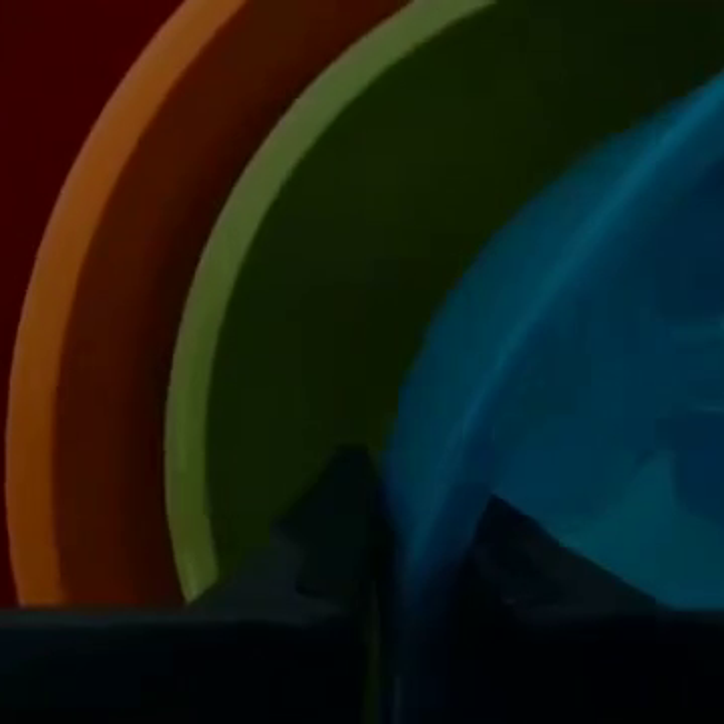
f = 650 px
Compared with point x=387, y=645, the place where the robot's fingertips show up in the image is higher.
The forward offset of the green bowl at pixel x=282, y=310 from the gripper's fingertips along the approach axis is 1.1cm.
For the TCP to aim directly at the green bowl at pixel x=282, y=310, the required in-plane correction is 2.0cm left and 2.7cm up.
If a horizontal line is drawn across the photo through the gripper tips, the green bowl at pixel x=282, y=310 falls above it.
